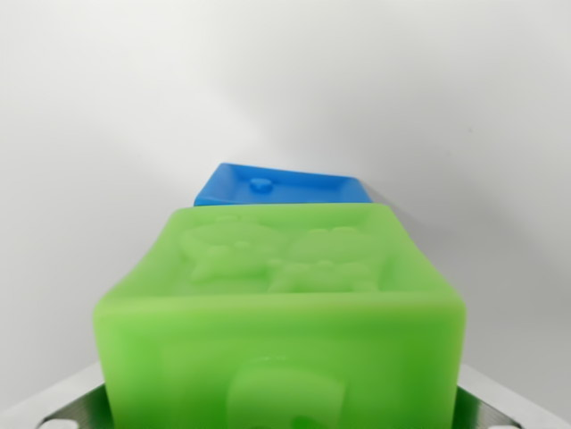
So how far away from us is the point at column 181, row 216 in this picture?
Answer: 10 cm
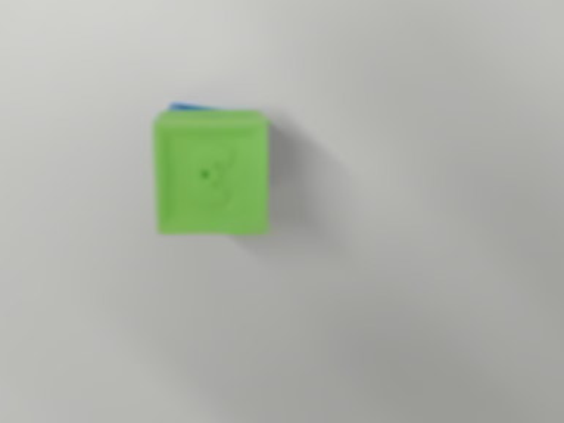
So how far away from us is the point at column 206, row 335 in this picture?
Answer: 49 cm
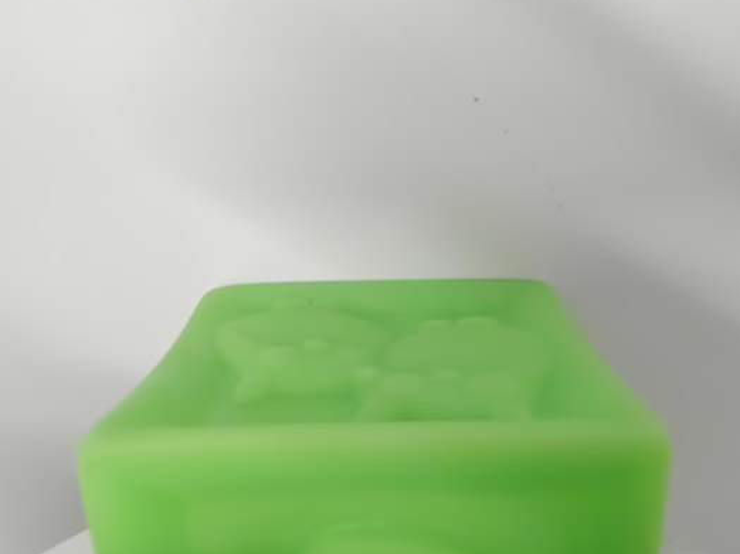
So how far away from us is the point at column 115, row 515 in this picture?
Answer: 7 cm
